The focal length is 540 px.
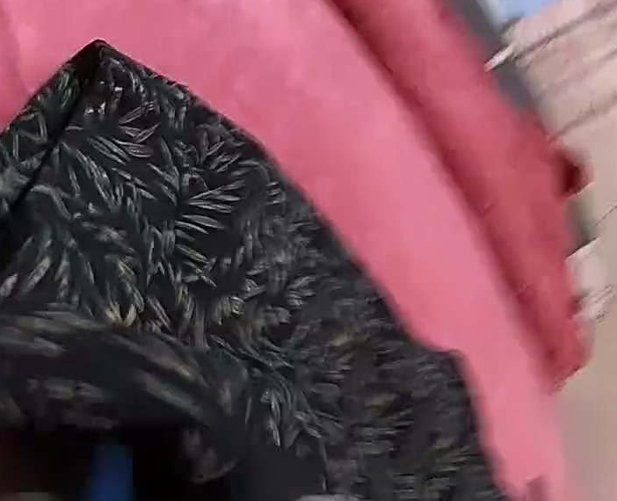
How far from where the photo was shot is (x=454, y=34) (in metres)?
1.601

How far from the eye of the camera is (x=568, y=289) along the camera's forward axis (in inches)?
60.34

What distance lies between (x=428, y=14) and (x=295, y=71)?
84.1 centimetres

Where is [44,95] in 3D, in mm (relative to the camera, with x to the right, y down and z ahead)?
(-77, -48, 144)

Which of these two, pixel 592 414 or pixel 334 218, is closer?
pixel 334 218

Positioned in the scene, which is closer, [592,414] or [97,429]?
[97,429]

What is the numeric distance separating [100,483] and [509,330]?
0.855 meters

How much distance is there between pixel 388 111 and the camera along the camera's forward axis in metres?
0.750

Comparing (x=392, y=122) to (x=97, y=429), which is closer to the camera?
(x=97, y=429)

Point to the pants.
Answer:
(140, 247)

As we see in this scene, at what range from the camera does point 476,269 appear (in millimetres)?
781

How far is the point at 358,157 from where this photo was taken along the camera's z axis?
0.440m

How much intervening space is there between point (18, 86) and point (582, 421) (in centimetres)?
262.2

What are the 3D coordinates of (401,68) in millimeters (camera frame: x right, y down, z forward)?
(202, -364, 1050)

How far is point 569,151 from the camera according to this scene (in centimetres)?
175.0

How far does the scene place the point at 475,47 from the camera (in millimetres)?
1755

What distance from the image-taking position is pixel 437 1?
1.625m

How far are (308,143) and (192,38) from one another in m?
0.103
